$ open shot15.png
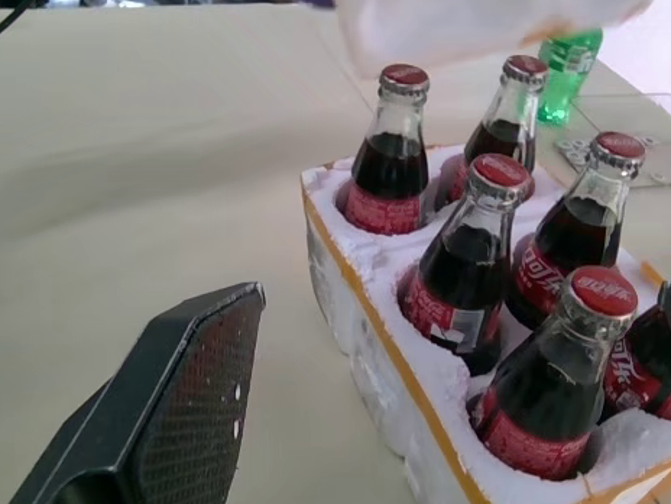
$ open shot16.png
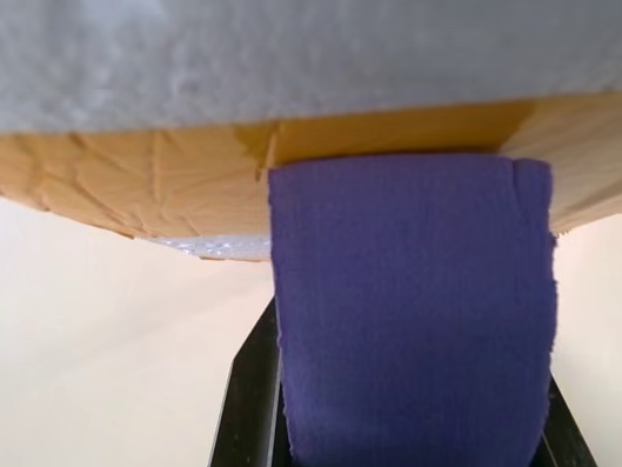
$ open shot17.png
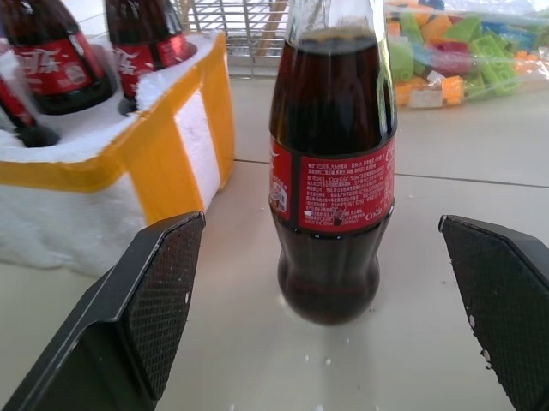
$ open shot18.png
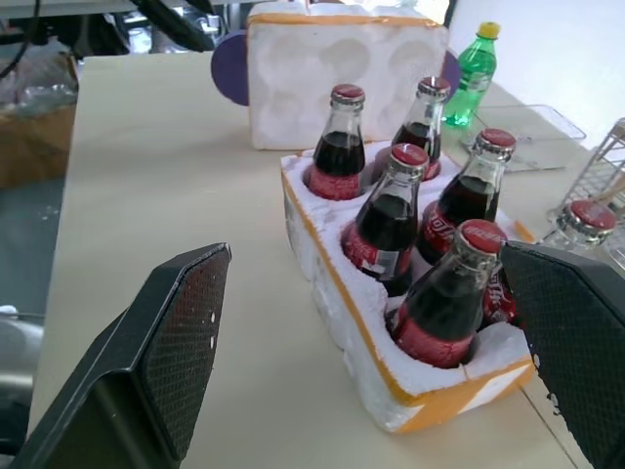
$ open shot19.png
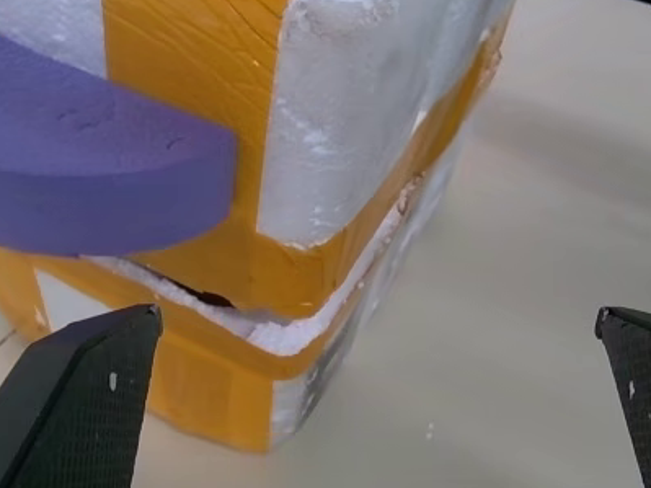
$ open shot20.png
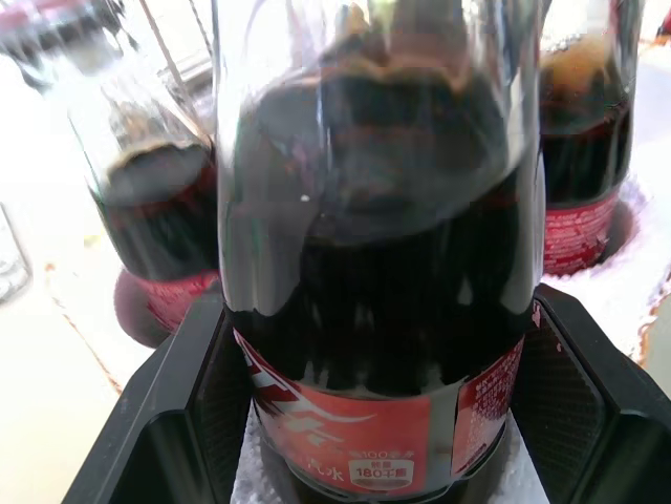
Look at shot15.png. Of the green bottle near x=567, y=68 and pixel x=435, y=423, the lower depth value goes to pixel x=435, y=423.
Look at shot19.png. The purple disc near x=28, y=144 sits 12.8 cm from the camera.
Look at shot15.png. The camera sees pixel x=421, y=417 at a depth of 27.4 cm.
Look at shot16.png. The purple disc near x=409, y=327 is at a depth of 5.4 cm.
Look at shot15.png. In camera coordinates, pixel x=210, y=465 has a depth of 7.6 cm.
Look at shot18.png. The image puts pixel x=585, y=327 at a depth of 6.8 cm.
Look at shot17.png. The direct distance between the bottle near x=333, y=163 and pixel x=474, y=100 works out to 31.8 cm.
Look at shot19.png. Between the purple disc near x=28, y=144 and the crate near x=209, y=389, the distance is 14.1 cm.
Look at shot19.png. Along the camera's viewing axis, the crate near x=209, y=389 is 24.6 cm out.
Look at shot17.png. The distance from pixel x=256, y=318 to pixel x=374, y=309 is 6.7 cm.
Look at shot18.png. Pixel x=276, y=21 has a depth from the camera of 42.6 cm.
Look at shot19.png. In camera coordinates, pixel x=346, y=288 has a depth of 22.1 cm.
